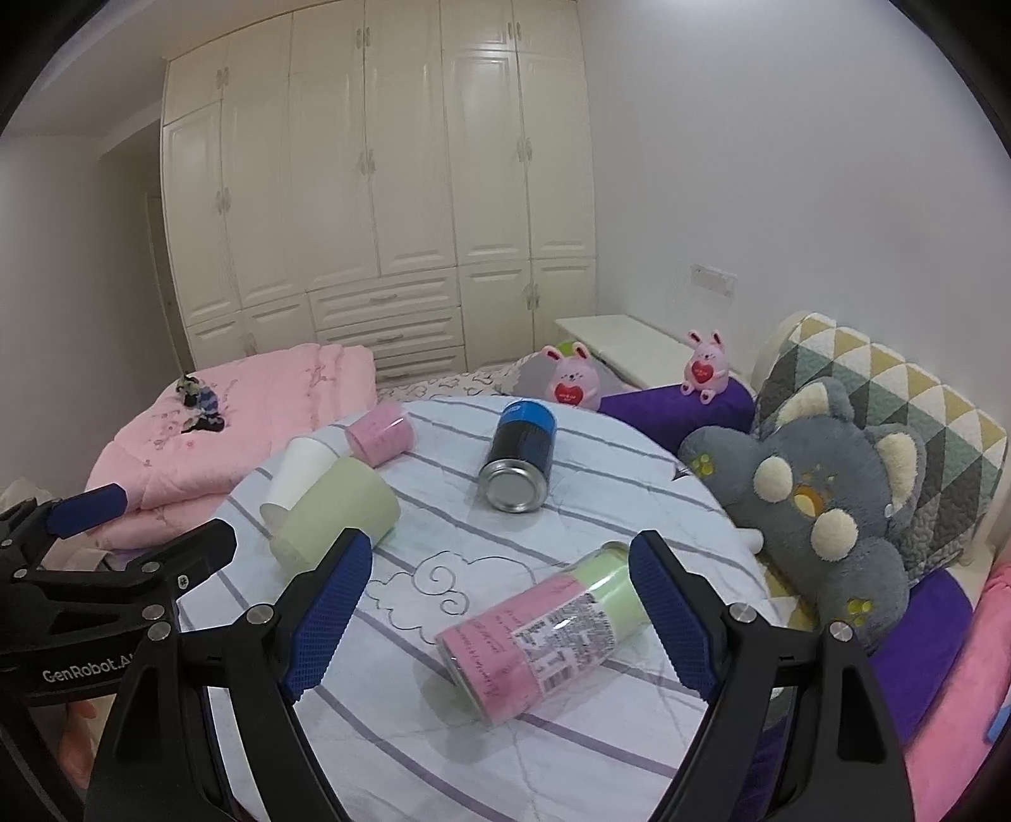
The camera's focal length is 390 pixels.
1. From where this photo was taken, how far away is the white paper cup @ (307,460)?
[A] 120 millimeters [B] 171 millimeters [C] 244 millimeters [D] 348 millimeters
[D]
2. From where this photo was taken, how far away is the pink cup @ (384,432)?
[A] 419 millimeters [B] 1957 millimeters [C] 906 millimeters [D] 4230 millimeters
[A]
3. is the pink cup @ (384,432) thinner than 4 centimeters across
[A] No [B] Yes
[A]
